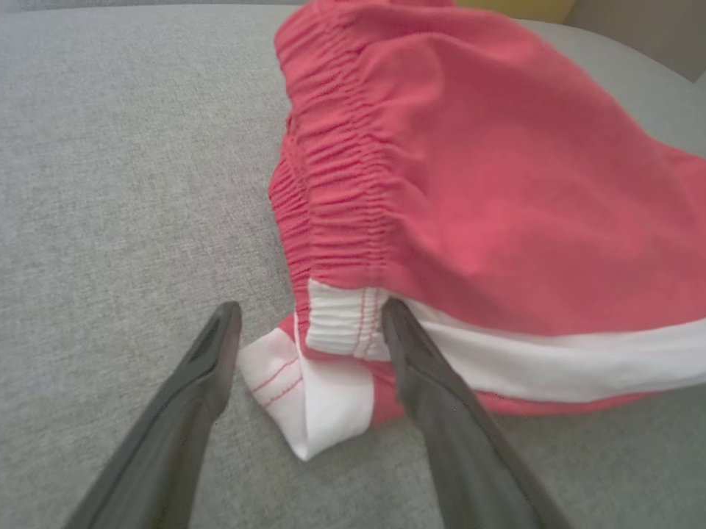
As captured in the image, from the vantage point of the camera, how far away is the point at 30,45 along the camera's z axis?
0.184 metres

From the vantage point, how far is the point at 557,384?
114mm

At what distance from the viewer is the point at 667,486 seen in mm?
146

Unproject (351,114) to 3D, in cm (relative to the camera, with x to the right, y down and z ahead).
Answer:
(-0.1, -3.8, 9.2)

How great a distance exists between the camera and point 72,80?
17.0 cm

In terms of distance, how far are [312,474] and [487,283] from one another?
0.074m

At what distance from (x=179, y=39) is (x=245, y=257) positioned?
0.182m

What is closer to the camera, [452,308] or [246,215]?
[452,308]

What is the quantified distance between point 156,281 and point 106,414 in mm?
45

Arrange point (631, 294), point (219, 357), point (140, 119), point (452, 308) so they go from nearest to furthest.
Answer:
point (219, 357), point (452, 308), point (631, 294), point (140, 119)

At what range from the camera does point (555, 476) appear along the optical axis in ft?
0.420

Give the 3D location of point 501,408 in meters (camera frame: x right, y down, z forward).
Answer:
(0.046, 0.045, 0.115)

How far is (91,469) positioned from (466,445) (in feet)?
0.309

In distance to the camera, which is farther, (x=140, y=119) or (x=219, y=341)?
(x=140, y=119)

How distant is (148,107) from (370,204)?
0.144 meters

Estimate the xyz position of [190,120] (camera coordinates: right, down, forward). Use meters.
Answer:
(-0.080, -0.071, 0.170)

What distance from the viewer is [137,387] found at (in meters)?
0.098

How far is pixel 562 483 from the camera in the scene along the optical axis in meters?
0.128

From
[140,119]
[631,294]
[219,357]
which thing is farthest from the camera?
[140,119]

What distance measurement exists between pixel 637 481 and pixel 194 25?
1.131 feet

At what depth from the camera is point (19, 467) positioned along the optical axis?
7.9 cm

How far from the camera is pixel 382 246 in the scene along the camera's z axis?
0.094 meters

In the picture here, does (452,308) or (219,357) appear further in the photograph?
(452,308)
